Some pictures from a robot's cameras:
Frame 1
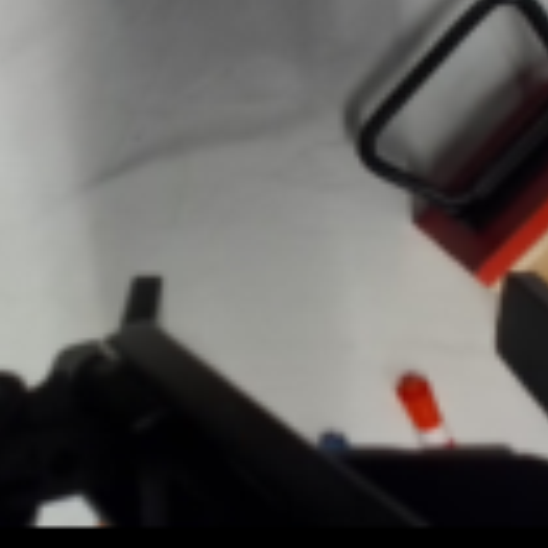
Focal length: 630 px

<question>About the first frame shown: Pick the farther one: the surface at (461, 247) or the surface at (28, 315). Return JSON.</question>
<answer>{"value": "surface at (28, 315)"}</answer>
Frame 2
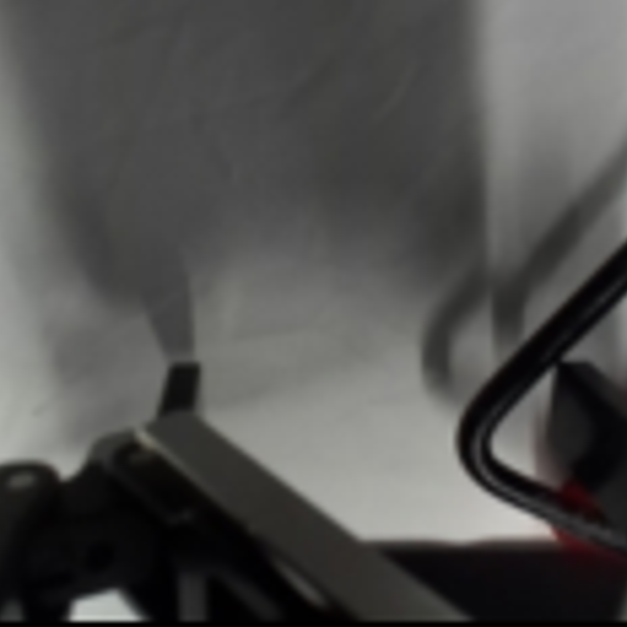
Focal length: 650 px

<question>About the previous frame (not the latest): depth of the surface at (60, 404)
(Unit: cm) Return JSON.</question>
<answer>{"value_cm": 10.5}</answer>
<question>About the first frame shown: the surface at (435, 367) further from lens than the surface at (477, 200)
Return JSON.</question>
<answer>{"value": true}</answer>
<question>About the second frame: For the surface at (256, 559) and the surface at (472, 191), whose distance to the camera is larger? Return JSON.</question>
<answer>{"value": "surface at (472, 191)"}</answer>
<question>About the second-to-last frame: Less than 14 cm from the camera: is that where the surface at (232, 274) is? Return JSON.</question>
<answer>{"value": false}</answer>
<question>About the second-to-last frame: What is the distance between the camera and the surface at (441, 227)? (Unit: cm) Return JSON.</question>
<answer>{"value_cm": 31.5}</answer>
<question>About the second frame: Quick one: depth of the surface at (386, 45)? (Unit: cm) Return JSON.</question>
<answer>{"value_cm": 14.8}</answer>
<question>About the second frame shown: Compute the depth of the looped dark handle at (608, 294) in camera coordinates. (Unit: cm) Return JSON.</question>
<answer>{"value_cm": 15.5}</answer>
